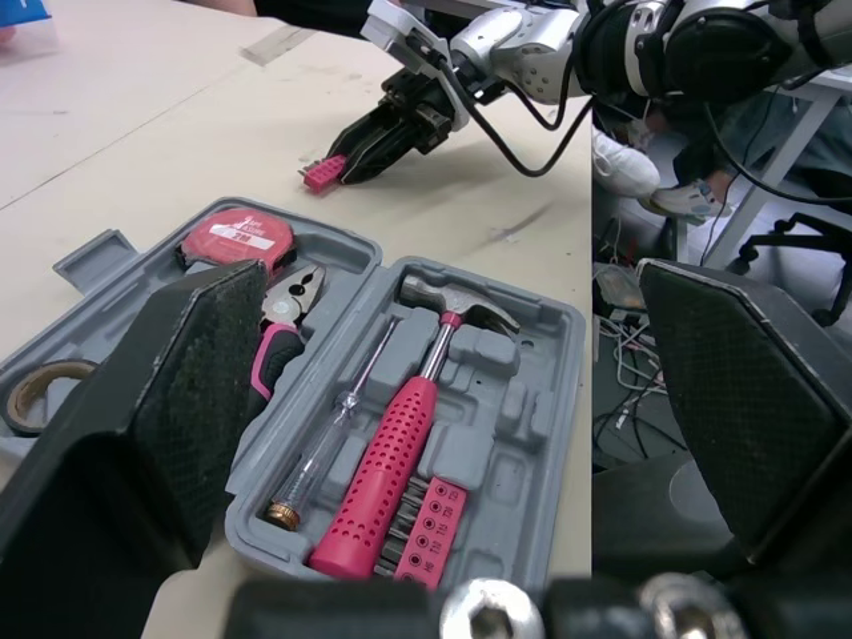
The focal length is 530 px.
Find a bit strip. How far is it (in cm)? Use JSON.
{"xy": [422, 529], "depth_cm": 20.7}
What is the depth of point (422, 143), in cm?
42.2
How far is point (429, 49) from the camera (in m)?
0.366
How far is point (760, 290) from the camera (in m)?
0.072
